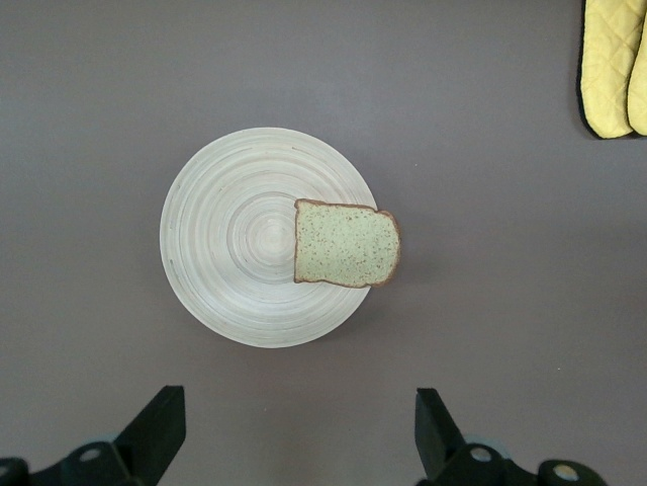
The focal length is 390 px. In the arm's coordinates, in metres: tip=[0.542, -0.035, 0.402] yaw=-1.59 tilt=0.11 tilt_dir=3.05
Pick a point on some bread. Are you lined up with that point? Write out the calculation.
Bread: at (347, 242)
Going straight down, the gripper lands at: (321, 238)
Error right in the image ≈ 0.035 m
Error up in the image ≈ -0.003 m
Image right, in the arm's axes = (cos(yaw), sin(yaw)) = (cos(-1.59), sin(-1.59)) = (-0.019, -1.000)
Image up, in the arm's axes = (-sin(yaw), cos(yaw)) = (1.000, -0.019)
Move = error right × image right + error up × image up = 0.035 × (-0.019, -1.000) + (-0.003) × (1.000, -0.019) = (-0.004, -0.035) m
New position = tip + move = (0.542, -0.035) + (-0.004, -0.035) = (0.538, -0.070) m
Distance to move = √((-0.004)² + (-0.035)²) = 0.035 m
Lined up (within 0.02 m)? 0.035 ≥ 0.02, so no
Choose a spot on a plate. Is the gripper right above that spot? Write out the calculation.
Plate: at (227, 215)
Going straight down, the gripper lands at: (321, 238)
Error right in the image ≈ -0.130 m
Error up in the image ≈ 0.032 m
Image right, in the arm's axes = (cos(yaw), sin(yaw)) = (cos(-1.59), sin(-1.59)) = (-0.019, -1.000)
Image up, in the arm's axes = (-sin(yaw), cos(yaw)) = (1.000, -0.019)
Move = error right × image right + error up × image up = -0.130 × (-0.019, -1.000) + 0.032 × (1.000, -0.019) = (0.034, 0.129) m
New position = tip + move = (0.542, -0.035) + (0.034, 0.129) = (0.576, 0.094) m
Distance to move = √(0.034² + 0.129²) = 0.133 m
Lined up (within 0.02 m)? 0.133 ≥ 0.02, so no
